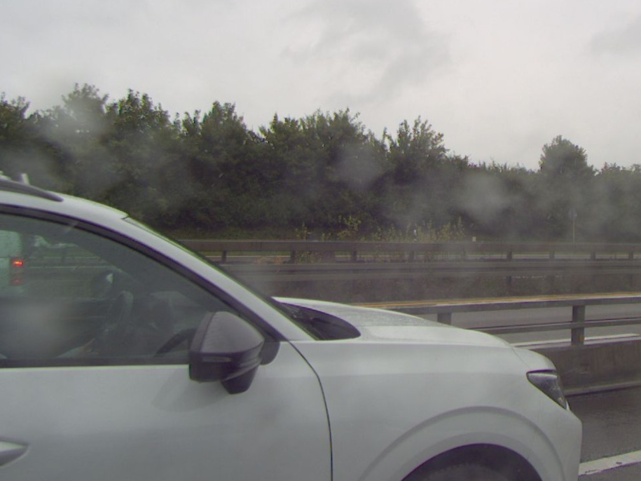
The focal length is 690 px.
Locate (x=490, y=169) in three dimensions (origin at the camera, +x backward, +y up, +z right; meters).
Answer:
(-47.30, 4.82, 11.92)

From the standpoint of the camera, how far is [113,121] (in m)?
37.1

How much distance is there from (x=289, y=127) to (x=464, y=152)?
41.6 ft

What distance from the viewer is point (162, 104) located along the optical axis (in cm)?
4071

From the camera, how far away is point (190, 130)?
39.2 meters

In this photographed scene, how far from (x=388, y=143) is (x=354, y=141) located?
3.39 m

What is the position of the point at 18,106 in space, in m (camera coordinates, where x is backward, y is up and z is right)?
(-35.89, 6.43, -14.77)

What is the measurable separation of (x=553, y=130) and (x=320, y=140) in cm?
1992

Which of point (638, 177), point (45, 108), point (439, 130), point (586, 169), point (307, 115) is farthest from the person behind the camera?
point (638, 177)

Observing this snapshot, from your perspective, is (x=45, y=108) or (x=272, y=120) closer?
(x=45, y=108)

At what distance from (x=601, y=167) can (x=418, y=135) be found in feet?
54.7

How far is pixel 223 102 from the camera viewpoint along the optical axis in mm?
40150

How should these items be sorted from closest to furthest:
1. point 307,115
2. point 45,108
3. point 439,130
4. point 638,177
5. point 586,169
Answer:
point 45,108 < point 307,115 < point 439,130 < point 586,169 < point 638,177

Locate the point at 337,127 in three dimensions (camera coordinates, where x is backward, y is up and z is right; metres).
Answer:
(-41.18, 6.50, 1.06)

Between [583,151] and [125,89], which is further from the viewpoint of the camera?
[583,151]

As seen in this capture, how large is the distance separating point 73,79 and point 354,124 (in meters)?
15.9

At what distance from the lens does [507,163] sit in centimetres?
5001

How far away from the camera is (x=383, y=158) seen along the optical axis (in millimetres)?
43143

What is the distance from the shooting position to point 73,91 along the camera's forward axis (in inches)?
1456

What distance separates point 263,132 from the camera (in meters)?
41.6

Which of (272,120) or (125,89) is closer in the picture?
(125,89)

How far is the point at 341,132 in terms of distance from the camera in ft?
135

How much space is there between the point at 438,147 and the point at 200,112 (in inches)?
641
